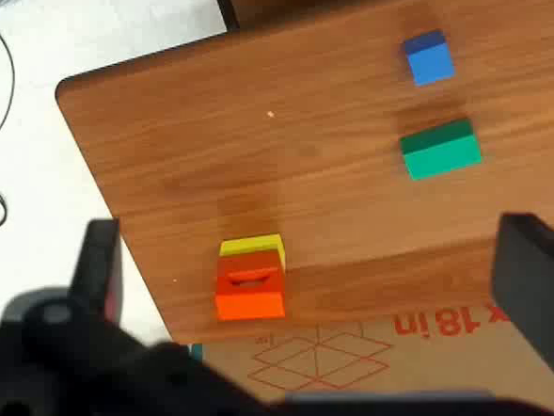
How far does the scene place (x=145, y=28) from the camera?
54.80 inches

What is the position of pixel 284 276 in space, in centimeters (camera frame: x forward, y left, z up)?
(74.3, -0.7, -7.2)

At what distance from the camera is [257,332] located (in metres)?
0.797

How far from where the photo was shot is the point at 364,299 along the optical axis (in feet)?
2.485

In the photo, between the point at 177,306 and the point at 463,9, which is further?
the point at 177,306

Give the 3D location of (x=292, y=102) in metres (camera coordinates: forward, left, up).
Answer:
(0.624, -0.013, 0.096)

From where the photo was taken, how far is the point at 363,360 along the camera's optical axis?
2.400ft

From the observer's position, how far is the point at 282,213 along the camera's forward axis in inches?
27.43

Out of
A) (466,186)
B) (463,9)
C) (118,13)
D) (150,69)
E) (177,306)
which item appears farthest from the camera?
(118,13)

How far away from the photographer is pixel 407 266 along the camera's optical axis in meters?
0.729

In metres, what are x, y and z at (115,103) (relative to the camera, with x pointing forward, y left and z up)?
(0.630, 0.151, 0.098)

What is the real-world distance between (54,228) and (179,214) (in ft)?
3.725

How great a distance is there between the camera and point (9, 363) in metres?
0.107

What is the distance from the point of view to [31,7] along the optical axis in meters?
1.368

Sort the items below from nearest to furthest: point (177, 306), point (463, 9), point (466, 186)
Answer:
point (463, 9) → point (466, 186) → point (177, 306)

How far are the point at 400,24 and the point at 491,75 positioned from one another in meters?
0.092

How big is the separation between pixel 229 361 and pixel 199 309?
0.216 ft

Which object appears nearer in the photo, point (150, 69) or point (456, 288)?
point (150, 69)

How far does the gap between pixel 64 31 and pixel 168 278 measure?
85.2 cm

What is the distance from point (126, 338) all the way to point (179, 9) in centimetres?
133.9

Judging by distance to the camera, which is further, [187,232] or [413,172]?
[187,232]

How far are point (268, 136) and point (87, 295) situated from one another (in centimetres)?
53.2

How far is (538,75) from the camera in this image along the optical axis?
603mm
